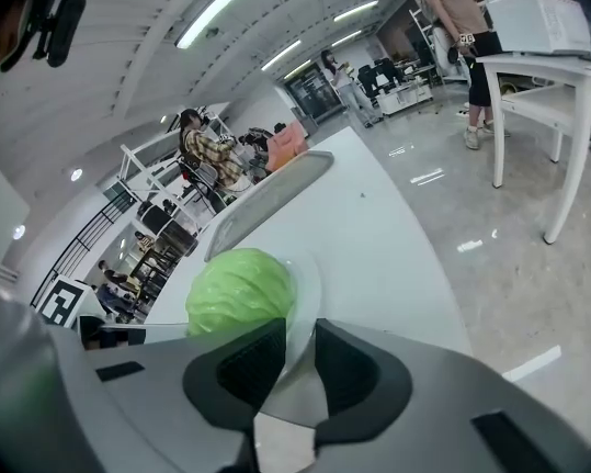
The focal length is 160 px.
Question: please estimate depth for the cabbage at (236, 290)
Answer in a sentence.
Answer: From the lens, the cabbage at (236, 290) is about 10.4 cm away.

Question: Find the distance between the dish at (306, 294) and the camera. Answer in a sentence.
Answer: The dish at (306, 294) lies at roughly 13.1 cm from the camera.

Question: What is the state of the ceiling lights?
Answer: Switched on

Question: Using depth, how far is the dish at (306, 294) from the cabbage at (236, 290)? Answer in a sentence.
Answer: The segment joining the dish at (306, 294) and the cabbage at (236, 290) has a length of 5.6 cm.

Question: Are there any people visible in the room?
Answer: Yes, several people are visible in the room.

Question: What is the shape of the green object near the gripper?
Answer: Rounded, with wavy ridges

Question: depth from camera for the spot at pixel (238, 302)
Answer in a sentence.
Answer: Seen from the camera, the spot at pixel (238, 302) lies at a depth of 10.2 cm.

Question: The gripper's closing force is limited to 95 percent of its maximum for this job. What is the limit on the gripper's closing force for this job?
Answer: The closing force is limited to 95 percent of the gripper's maximum.

